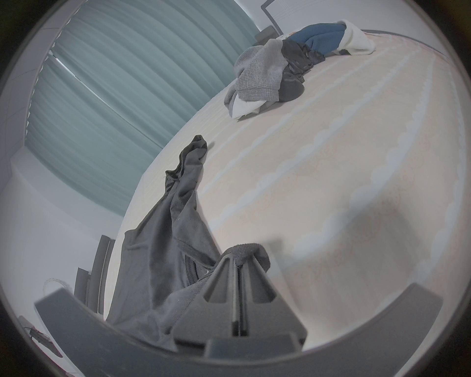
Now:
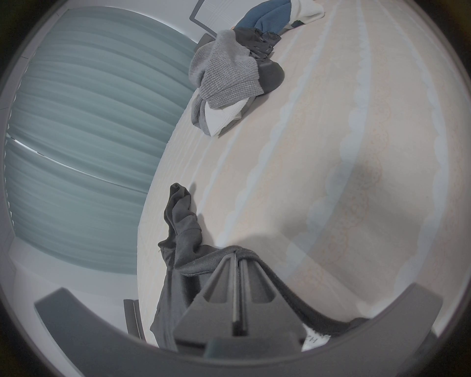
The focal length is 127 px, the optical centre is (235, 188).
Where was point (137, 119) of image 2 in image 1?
[178, 79]
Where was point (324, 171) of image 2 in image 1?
[281, 160]
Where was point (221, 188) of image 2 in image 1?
[222, 155]
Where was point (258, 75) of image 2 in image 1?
[279, 87]
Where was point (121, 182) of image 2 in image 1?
[143, 129]
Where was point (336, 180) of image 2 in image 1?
[285, 166]
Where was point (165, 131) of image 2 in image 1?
[199, 99]
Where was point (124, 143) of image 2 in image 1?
[159, 96]
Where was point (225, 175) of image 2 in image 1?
[229, 147]
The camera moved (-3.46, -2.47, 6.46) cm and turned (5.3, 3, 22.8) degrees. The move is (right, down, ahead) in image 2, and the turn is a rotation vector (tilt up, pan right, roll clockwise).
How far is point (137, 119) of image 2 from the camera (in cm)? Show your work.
Match in image 1: (178, 79)
Lens distortion: too large to triangulate
Depth ≈ 92.2 cm
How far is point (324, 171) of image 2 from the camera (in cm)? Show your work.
Match in image 1: (281, 160)
Lens distortion: too large to triangulate
Depth ≈ 8.4 cm
